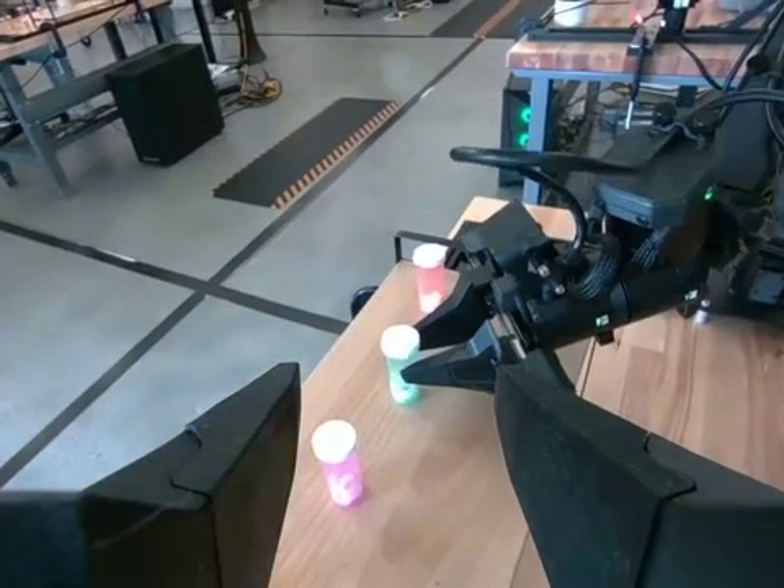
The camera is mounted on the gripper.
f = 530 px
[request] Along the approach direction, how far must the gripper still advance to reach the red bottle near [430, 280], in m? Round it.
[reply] 0.35 m
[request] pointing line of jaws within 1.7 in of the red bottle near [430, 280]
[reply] Nope
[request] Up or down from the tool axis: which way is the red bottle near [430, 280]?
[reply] Down
